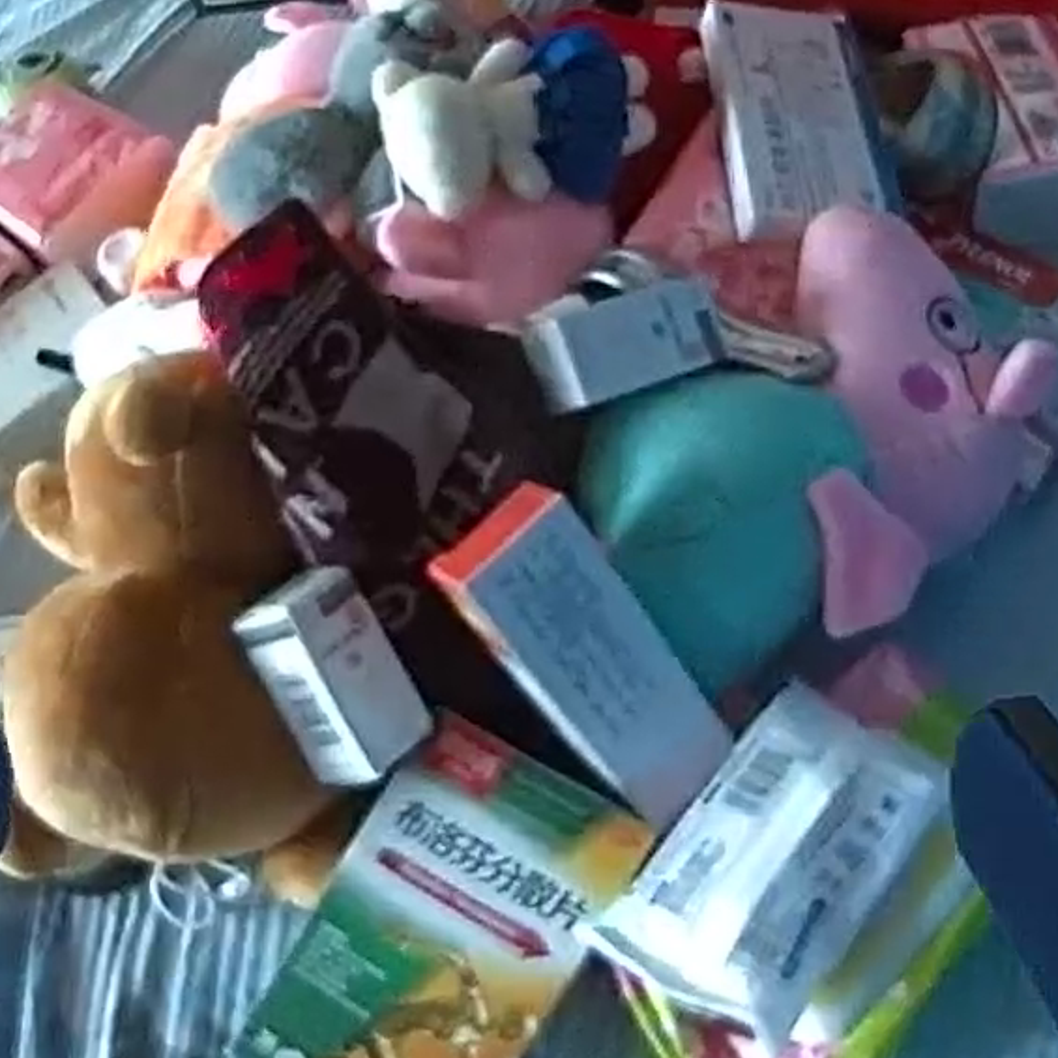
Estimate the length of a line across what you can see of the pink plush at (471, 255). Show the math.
Actual size ≈ 8.6 cm
Edges: (381, 255), (598, 255)
Size in the image = 598 - 381 = 217 px
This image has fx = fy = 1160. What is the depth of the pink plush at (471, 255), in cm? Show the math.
Depth = focal length × actual size / size in the image = 1160 × 8.6 / 217 = 46.0 cm
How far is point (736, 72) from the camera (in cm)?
47.2
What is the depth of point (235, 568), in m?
0.369
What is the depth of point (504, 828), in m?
0.349
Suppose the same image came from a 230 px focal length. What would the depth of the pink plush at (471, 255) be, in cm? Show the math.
Depth = focal length × actual size / size in the image = 230 × 8.6 / 217 = 9.1 cm
